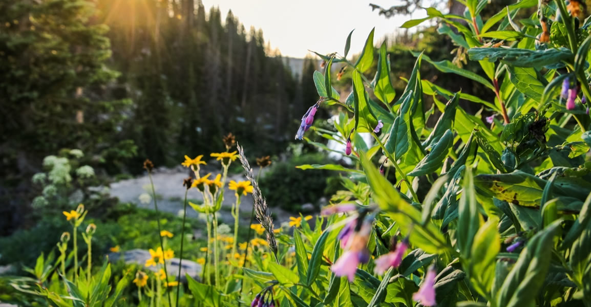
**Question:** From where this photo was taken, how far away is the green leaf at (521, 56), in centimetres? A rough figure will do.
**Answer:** 39

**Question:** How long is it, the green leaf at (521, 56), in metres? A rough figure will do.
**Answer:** 0.10

